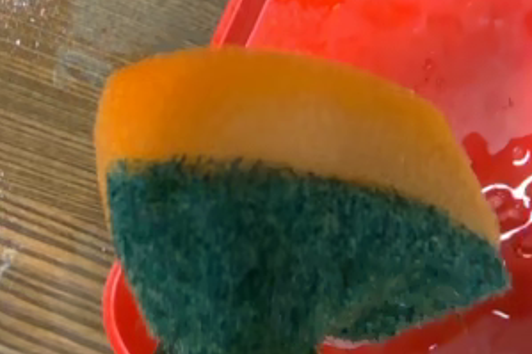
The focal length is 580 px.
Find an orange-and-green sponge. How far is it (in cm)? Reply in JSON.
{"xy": [290, 212], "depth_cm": 6.3}
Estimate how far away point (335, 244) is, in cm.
6.5
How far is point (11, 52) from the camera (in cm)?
21.3
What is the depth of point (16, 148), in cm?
22.3
